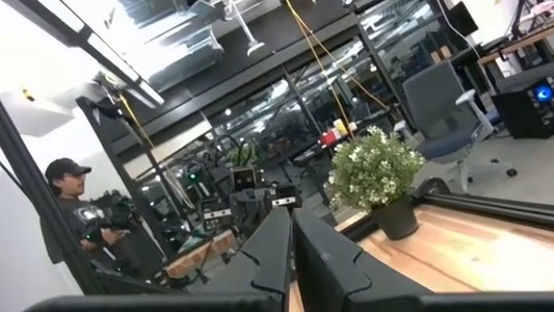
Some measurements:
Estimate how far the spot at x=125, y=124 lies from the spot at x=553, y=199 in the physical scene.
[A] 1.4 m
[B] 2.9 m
[B] 2.9 m

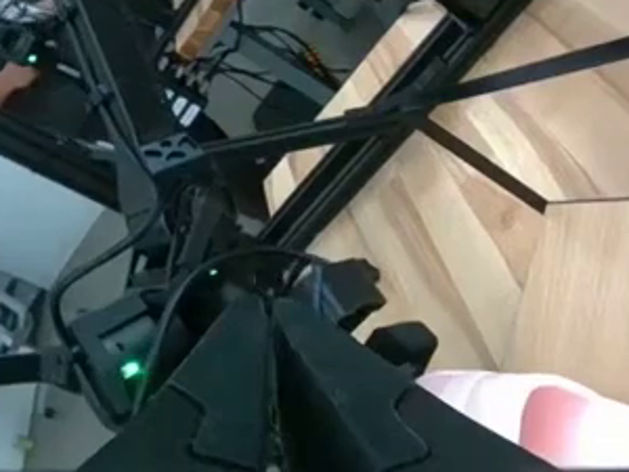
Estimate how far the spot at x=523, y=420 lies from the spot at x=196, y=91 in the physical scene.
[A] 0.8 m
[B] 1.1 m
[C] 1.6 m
[C] 1.6 m

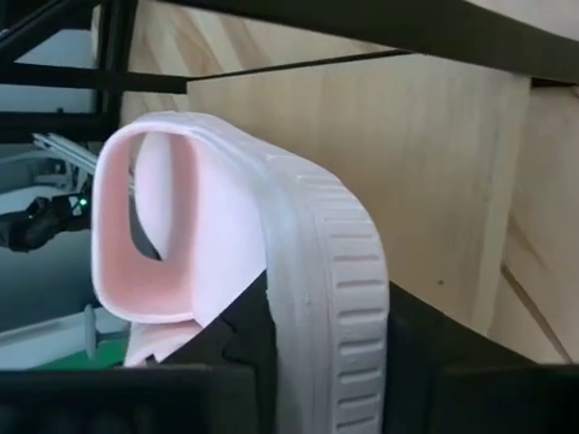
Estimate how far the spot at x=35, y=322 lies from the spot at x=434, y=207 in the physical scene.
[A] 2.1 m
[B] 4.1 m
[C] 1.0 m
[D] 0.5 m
[B] 4.1 m

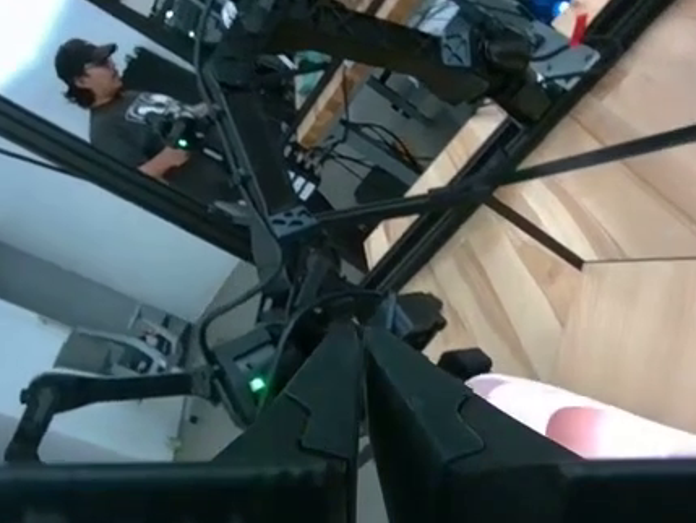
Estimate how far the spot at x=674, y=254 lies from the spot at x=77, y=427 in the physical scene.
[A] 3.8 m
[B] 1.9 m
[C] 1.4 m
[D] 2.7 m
[A] 3.8 m

